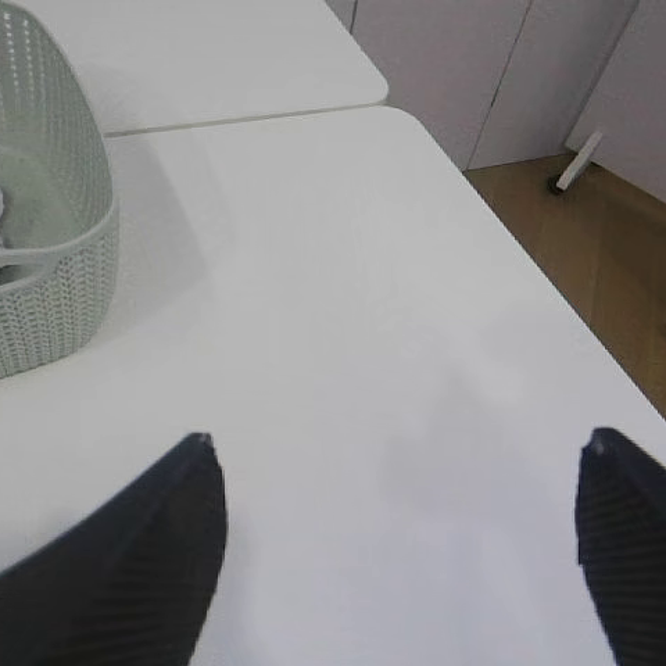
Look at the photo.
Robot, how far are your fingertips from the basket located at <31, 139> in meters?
0.410 m
